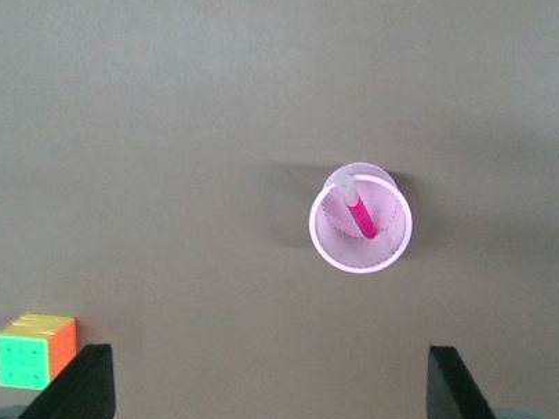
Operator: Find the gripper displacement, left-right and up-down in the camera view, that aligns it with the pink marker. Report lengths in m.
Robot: right 0.045; up 0.028
